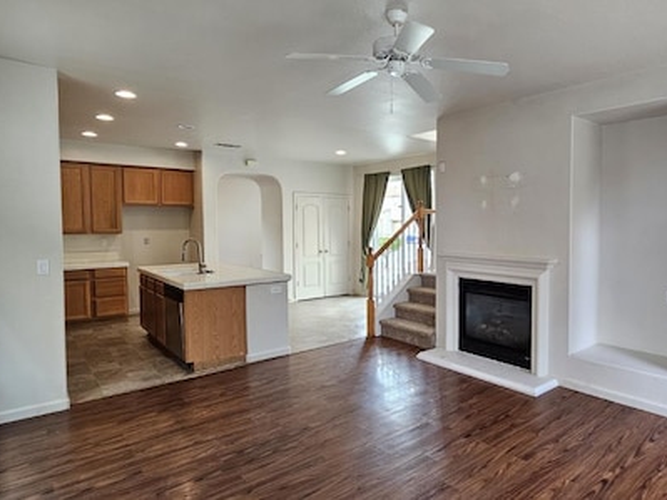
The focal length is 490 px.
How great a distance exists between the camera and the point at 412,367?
4.80 metres

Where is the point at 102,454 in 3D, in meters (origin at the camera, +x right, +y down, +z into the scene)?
(-1.42, 1.29, 3.32)

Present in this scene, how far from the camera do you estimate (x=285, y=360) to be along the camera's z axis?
5.24m

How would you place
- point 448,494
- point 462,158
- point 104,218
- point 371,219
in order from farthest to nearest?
point 371,219
point 104,218
point 462,158
point 448,494

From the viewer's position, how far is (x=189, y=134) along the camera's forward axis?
256 inches

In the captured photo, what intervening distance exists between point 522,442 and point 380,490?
1.08 metres

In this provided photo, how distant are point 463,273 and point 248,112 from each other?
275cm

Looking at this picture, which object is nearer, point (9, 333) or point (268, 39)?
point (268, 39)

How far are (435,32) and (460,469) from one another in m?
2.58

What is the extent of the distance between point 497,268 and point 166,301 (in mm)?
3394

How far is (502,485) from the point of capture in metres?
2.59

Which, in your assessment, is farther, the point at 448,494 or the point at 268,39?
the point at 268,39

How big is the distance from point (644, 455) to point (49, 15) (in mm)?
4342

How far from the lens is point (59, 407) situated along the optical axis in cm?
407

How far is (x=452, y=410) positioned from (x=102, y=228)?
594 cm

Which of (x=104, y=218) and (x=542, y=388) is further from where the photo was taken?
(x=104, y=218)

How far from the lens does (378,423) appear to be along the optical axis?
3519 millimetres

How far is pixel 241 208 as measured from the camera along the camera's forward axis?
949cm

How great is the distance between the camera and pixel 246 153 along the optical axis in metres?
7.87

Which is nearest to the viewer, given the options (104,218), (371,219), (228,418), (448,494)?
(448,494)

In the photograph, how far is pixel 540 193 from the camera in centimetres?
410

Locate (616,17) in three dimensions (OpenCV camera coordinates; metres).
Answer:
(1.56, -1.28, 2.48)

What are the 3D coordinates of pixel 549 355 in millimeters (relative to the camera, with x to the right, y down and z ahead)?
(1938, 947, 4124)
